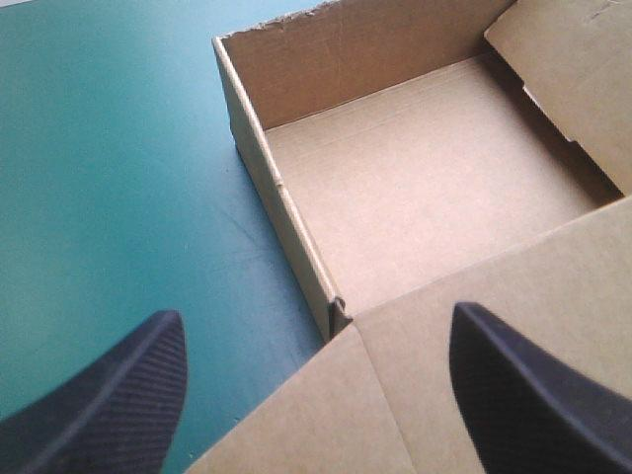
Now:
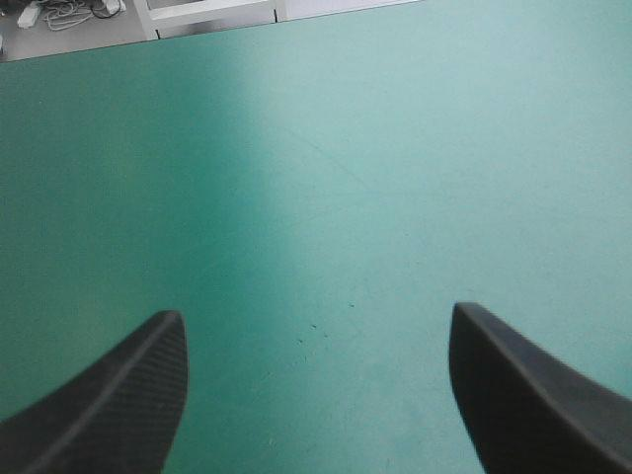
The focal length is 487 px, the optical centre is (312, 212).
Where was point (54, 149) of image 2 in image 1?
out of view
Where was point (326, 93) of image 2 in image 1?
[211, 129]
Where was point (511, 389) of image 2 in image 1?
on the gripper
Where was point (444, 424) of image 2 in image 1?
out of view
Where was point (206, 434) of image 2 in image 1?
out of view
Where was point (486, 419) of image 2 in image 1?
on the gripper
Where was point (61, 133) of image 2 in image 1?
out of view
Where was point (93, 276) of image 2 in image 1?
out of view
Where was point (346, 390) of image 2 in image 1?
out of view
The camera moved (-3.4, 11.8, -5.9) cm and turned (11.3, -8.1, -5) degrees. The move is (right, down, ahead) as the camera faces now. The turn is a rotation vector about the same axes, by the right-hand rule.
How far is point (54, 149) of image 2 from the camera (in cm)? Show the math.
Match in image 1: out of view, so can't triangulate
Depth by eye ~ 43.2 cm
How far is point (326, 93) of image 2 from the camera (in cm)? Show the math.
Match in image 1: (211, 129)
Lens distortion: small
With the camera's turn undone = (211, 129) rotated by (-11.3, 8.1, 5) degrees = (286, 221)
Disparity in y = 221 - 93 = 128 px
Pixels from centre = 221 - 212 = 9 px
Depth = (focal length * move down - pixels from centre * move ahead) / disparity = (487 * 11.8 - 9 * (-5.9)) / 128 = (5746.6 - (-53.1)) / 128 = 5799.7 / 128 = 45.3 cm
